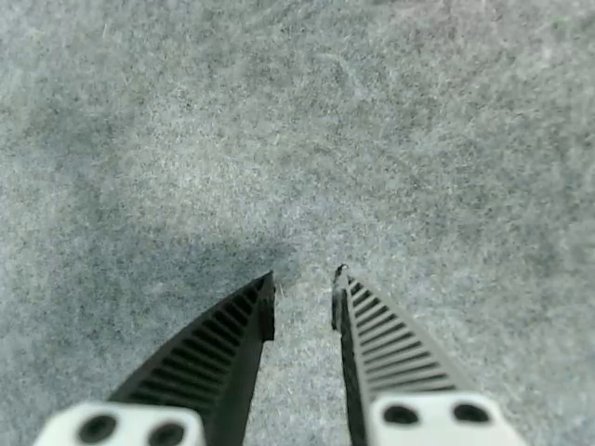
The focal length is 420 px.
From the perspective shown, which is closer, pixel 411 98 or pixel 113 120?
pixel 411 98

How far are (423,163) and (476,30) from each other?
0.05 meters

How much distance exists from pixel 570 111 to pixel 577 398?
0.09 m

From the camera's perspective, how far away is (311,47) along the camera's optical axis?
15.2cm

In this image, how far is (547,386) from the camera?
0.433ft

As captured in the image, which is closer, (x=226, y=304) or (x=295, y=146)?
(x=226, y=304)

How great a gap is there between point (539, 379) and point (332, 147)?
0.10 meters

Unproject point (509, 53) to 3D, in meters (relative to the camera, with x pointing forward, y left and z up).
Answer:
(0.135, -0.068, 0.054)

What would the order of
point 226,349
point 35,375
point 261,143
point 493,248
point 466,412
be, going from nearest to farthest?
point 466,412
point 226,349
point 493,248
point 261,143
point 35,375

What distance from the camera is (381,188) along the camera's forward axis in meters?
0.15

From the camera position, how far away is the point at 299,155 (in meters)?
0.15

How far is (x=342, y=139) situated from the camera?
0.15 meters

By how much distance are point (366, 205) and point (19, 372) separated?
16.7cm

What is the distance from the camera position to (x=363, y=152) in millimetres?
148

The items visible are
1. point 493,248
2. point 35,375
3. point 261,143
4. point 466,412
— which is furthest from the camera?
point 35,375

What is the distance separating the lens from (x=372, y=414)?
73mm

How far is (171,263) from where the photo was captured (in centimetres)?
16.6

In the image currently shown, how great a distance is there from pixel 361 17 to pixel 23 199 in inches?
6.21

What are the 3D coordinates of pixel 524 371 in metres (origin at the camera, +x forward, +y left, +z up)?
(0.134, -0.072, -0.047)

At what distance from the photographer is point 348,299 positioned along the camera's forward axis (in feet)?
0.37

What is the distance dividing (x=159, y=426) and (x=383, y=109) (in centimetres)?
11.8

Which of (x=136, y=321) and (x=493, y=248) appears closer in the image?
(x=493, y=248)

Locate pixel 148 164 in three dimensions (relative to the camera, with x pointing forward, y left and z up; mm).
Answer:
(168, 60, 23)
